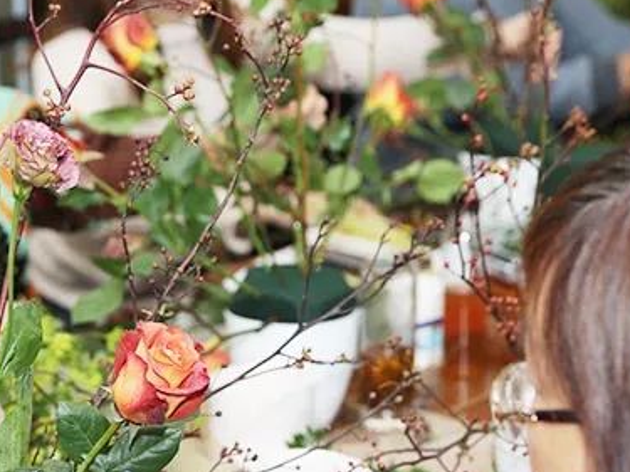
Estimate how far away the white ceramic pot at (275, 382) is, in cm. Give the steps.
Edges: (217, 377), (351, 377)
Actual span ≈ 12.8 cm
Span in pixels = 351 - 217 = 134 px
Focal length ≈ 1850 px
Distance from the camera = focal length × actual span / span in pixels = 1850 × 12.8 / 134 = 176.7 cm
